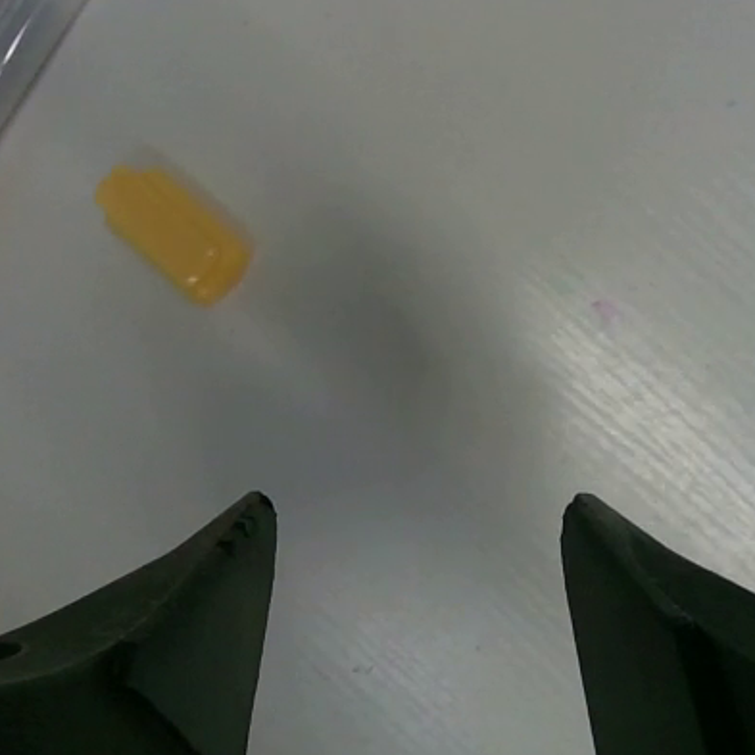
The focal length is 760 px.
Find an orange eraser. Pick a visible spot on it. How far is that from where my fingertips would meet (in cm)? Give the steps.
Where the fingertips would meet: pixel (418, 512), depth ≈ 14.9 cm
Orange eraser: pixel (175, 231), depth ≈ 21.7 cm
Ahead = object depth - fingertip depth = 21.7 - 14.9 = 6.8 cm
Right of the fingertips ≈ -7.1 cm
Down from the fingertips ≈ -7.0 cm
Total distance = √(ahead² + right² + down²) = √(6.8² + (-7.1)² + (-7.0)²) = 12.1 cm
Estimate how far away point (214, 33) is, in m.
0.226
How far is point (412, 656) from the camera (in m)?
0.240
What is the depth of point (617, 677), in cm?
10.8
